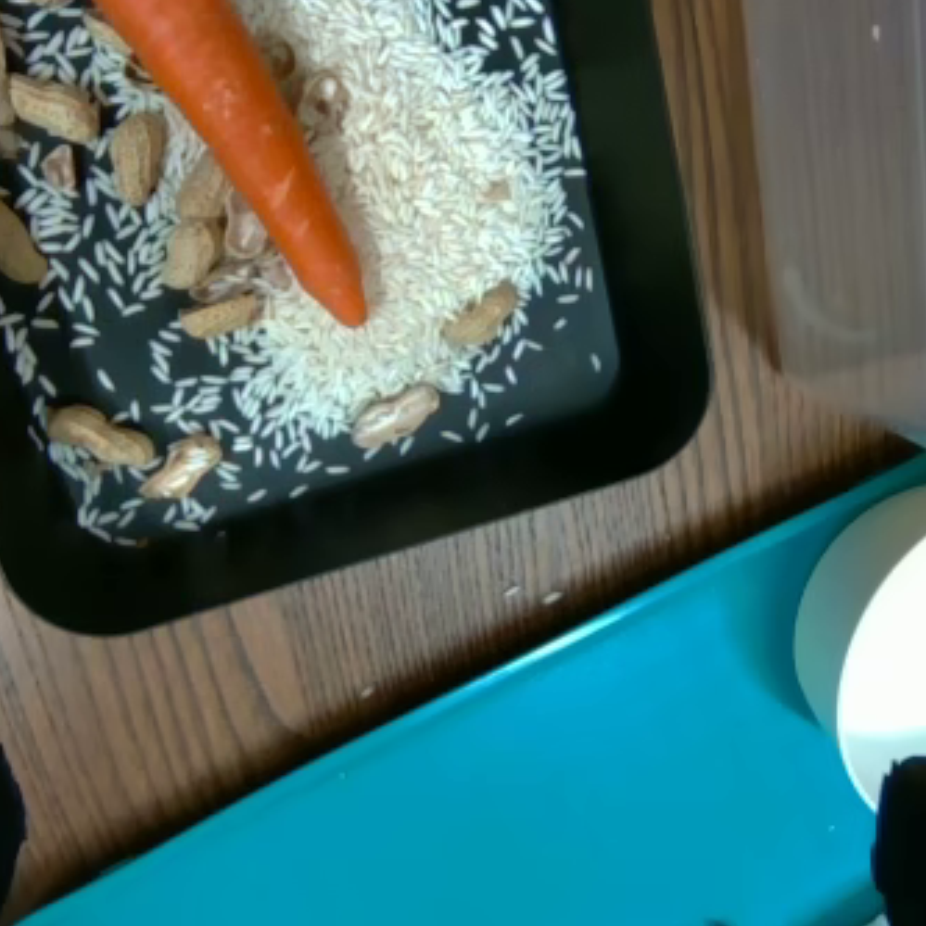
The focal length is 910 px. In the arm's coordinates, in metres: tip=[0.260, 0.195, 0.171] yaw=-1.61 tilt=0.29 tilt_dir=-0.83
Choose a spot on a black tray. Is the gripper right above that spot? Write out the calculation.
Black tray: at (104, 590)
Spot straight below the gripper: (324, 437)
Error right in the picture ~ -0.061 m
Error up in the picture ~ -0.035 m
Picture right, in the arm's axes = (cos(yaw), sin(yaw)) = (cos(-1.61), sin(-1.61)) = (-0.039, -0.999)
Picture up, in the arm's axes = (-sin(yaw), cos(yaw)) = (0.999, -0.039)
Move = error right * picture right + error up * picture up = -0.061 * (-0.039, -0.999) + (-0.035) * (0.999, -0.039) = (-0.033, 0.062) m
Target = tip + move = (0.260, 0.195) + (-0.033, 0.062) = (0.227, 0.257) m
Length of the move = sqrt((-0.033)**2 + 0.062**2) = 0.070 m
Lined up (within 0.02 m)? 0.070 >= 0.02, so no
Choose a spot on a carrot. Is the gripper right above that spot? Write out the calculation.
Carrot: at (246, 137)
Spot straight below the gripper: (324, 437)
Error right in the picture ~ -0.017 m
Error up in the picture ~ 0.078 m
Picture right, in the arm's axes = (cos(yaw), sin(yaw)) = (cos(-1.61), sin(-1.61)) = (-0.039, -0.999)
Picture up, in the arm's axes = (-sin(yaw), cos(yaw)) = (0.999, -0.039)
Move = error right * picture right + error up * picture up = -0.017 * (-0.039, -0.999) + 0.078 * (0.999, -0.039) = (0.079, 0.014) m
Target = tip + move = (0.260, 0.195) + (0.079, 0.014) = (0.339, 0.209) m
Length of the move = sqrt(0.079**2 + 0.014**2) = 0.080 m
Lined up (within 0.02 m)? 0.080 >= 0.02, so no
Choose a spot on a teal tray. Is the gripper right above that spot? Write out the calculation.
Teal tray: at (604, 807)
Spot straight below the gripper: (324, 437)
Error right in the picture ~ 0.093 m
Error up in the picture ~ -0.135 m
Picture right, in the arm's axes = (cos(yaw), sin(yaw)) = (cos(-1.61), sin(-1.61)) = (-0.039, -0.999)
Picture up, in the arm's axes = (-sin(yaw), cos(yaw)) = (0.999, -0.039)
Move = error right * picture right + error up * picture up = 0.093 * (-0.039, -0.999) + (-0.135) * (0.999, -0.039) = (-0.138, -0.088) m
Target = tip + move = (0.260, 0.195) + (-0.138, -0.088) = (0.122, 0.107) m
Length of the move = sqrt((-0.138)**2 + (-0.088)**2) = 0.164 m
Lined up (within 0.02 m)? 0.164 >= 0.02, so no
